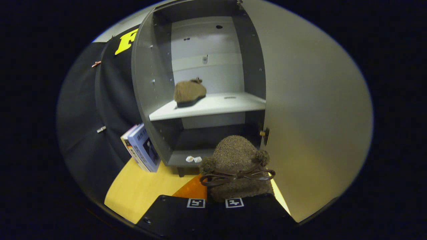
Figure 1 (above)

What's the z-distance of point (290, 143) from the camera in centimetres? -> 18.7
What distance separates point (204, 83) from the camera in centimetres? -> 48.2
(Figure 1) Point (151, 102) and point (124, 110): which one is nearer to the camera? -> point (151, 102)
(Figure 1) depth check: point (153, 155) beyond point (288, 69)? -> yes
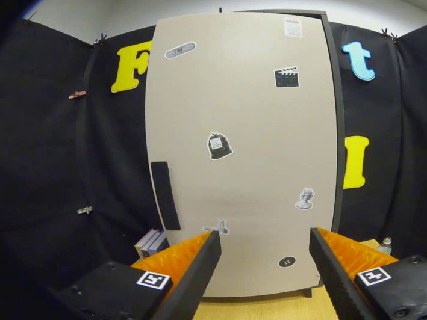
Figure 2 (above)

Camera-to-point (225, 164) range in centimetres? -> 33.1
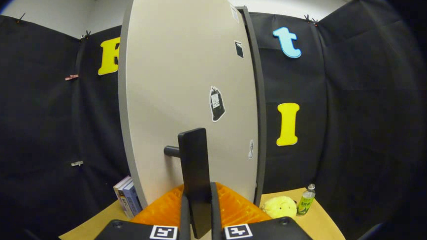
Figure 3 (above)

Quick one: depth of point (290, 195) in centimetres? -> 76.2
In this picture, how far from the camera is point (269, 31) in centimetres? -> 93.8
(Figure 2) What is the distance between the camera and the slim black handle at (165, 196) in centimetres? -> 34.1
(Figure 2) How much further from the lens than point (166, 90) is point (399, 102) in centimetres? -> 41.1
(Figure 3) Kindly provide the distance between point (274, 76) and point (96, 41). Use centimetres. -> 130.0
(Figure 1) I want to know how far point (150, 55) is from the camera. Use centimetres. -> 23.5
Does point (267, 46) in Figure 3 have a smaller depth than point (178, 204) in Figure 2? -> no
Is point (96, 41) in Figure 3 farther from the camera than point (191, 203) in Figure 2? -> yes
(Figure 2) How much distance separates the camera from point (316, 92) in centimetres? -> 30.4
